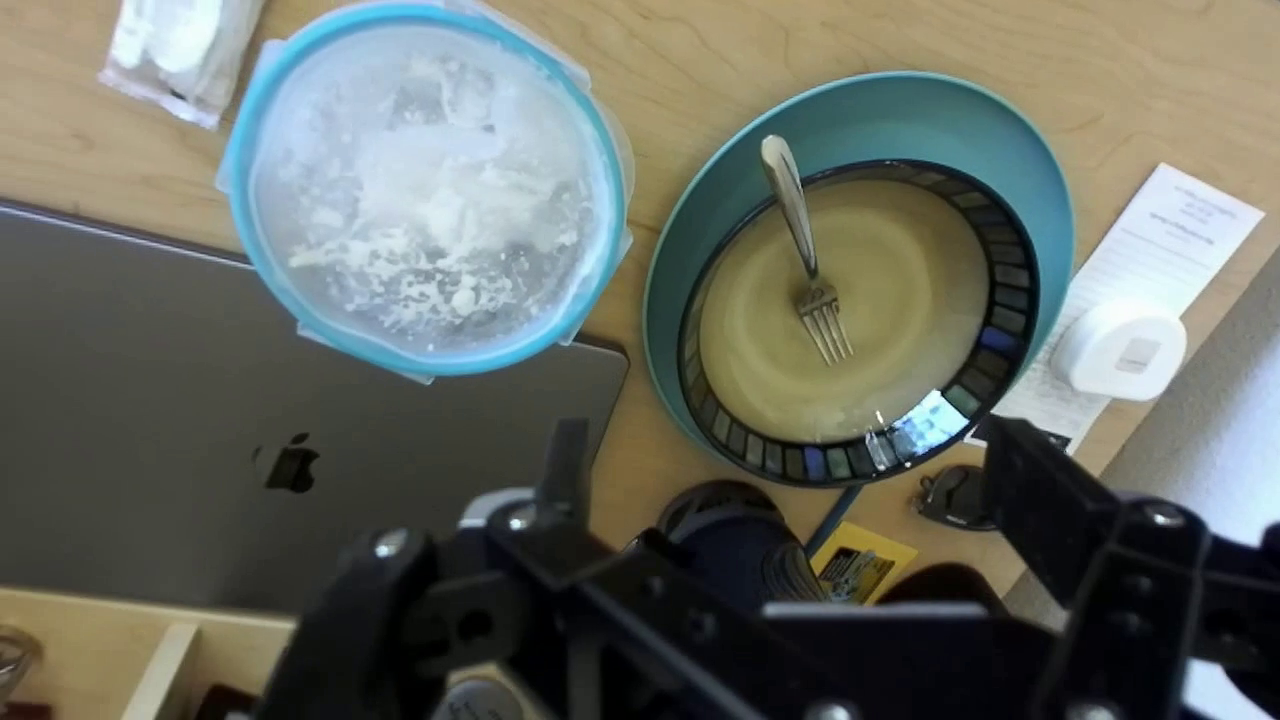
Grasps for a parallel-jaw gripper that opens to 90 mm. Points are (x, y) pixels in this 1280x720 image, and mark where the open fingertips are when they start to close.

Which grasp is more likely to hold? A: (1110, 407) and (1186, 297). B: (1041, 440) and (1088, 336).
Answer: A

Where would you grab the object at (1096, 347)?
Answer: [[1076, 396], [1154, 285]]

